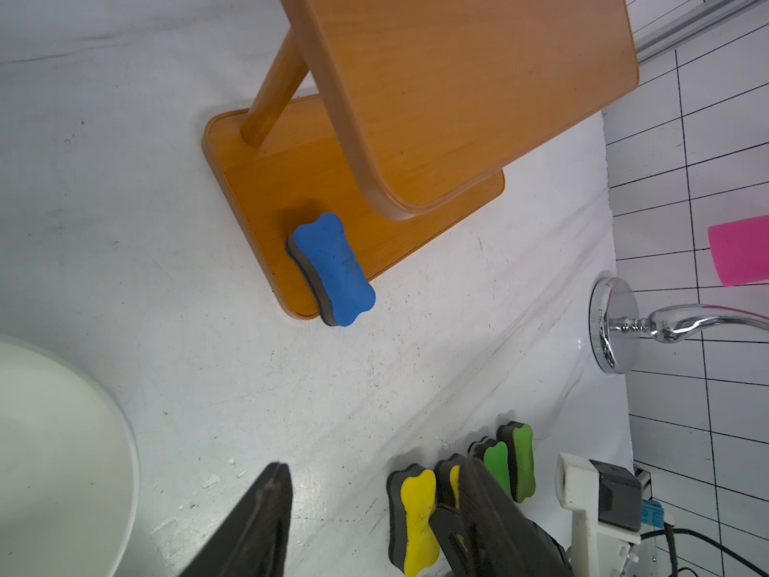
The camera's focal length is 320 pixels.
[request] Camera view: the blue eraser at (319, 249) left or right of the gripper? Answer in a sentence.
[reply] Relative to the gripper, the blue eraser at (319, 249) is on the left.
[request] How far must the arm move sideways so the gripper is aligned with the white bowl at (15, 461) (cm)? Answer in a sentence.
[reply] The TCP must translate sideways to align with the white bowl at (15, 461), by 16.4 centimetres left.
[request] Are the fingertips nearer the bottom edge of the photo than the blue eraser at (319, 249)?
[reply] Yes.
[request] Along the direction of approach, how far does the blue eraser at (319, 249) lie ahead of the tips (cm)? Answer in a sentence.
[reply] The approach-axis offset between the TCP and the blue eraser at (319, 249) is 14.0 centimetres.
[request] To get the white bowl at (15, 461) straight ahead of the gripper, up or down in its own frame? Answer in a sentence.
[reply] To aim directly at the white bowl at (15, 461), the end effector must shift, in its own frame, down.
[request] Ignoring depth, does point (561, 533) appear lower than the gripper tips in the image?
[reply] Yes.
